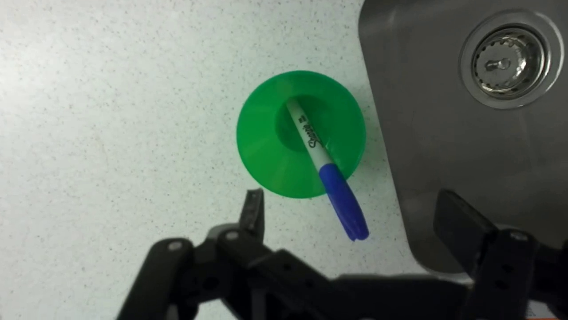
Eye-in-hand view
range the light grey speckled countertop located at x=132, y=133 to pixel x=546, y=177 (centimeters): 35.1
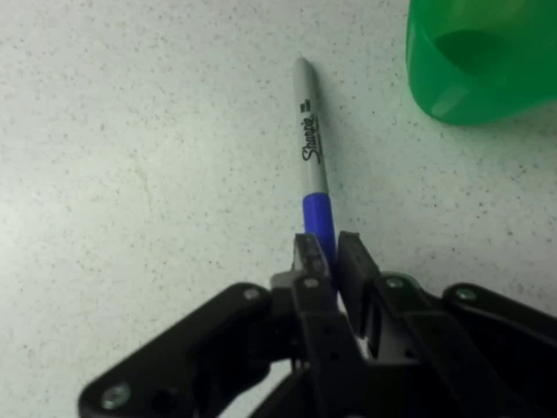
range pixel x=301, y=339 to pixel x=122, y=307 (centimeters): 16.6
